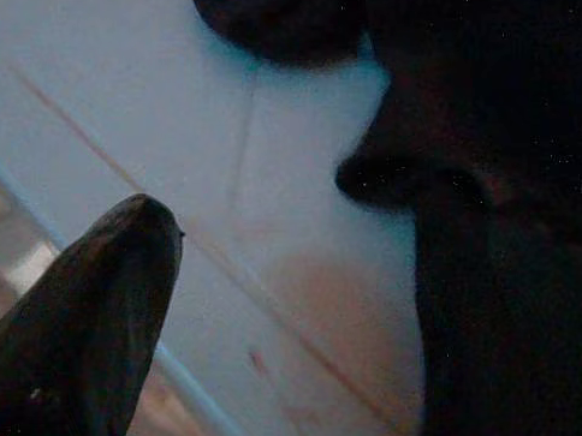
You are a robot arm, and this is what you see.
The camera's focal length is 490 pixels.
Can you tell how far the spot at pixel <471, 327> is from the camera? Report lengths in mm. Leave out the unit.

68

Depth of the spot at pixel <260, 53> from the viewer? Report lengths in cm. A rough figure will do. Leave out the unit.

19

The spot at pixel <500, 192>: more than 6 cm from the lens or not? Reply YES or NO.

YES.

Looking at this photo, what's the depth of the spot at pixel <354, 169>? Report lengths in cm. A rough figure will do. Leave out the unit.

13

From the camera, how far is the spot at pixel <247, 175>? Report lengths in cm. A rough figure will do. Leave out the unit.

16

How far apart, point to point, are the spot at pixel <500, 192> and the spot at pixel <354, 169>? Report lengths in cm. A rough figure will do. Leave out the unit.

4

